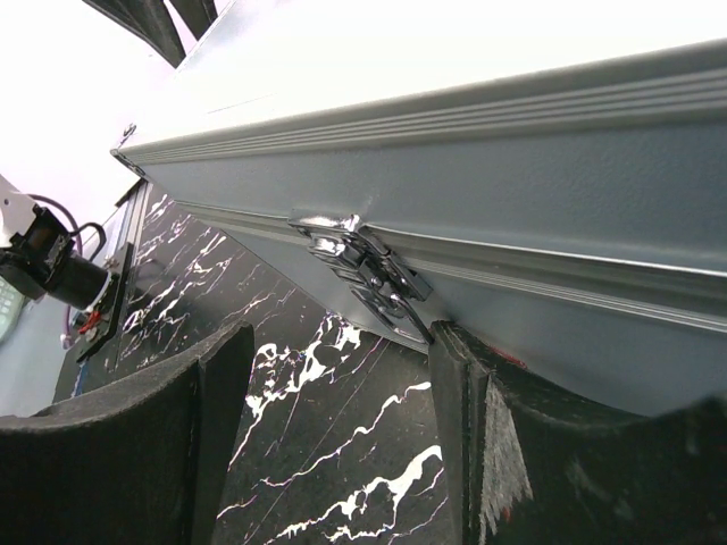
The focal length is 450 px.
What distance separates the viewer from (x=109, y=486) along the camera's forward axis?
2.49 inches

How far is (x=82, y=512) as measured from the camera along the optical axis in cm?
6.0

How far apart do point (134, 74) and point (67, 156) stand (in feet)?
0.643

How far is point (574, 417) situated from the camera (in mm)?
66

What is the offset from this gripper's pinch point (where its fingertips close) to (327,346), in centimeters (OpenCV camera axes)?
(-1.5, 2.8, 13.6)

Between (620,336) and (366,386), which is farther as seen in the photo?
(366,386)

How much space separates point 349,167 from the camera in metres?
0.087

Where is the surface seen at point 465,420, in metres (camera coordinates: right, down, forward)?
(0.023, 0.033, 0.102)

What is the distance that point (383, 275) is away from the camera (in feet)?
0.395

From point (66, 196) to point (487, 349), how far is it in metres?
0.929

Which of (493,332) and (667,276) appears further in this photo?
(493,332)

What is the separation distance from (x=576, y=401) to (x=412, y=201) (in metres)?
0.046

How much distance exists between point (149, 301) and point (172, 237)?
0.101 metres

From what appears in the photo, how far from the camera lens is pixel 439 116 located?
6.0 centimetres

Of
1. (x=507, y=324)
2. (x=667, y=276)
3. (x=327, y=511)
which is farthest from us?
(x=327, y=511)

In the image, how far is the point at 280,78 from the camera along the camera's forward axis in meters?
0.097

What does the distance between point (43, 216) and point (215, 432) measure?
0.545m

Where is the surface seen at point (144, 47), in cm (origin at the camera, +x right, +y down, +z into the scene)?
(-34.5, -36.1, 69.5)

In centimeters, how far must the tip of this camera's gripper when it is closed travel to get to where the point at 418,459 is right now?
9.5

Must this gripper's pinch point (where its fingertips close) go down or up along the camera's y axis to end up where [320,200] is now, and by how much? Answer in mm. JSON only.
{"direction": "up", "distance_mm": 35}

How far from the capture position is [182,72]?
6.84 inches

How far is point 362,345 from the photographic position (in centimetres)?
26.8

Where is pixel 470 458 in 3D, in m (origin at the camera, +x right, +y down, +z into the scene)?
(0.023, 0.040, 0.097)

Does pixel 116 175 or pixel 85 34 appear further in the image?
pixel 116 175

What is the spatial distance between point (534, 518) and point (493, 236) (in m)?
0.046

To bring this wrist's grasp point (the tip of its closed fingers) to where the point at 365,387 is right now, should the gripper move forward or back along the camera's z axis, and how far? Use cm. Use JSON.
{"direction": "forward", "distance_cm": 10.0}

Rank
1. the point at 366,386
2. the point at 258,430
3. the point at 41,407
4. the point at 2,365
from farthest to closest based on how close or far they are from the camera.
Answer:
the point at 2,365
the point at 41,407
the point at 258,430
the point at 366,386
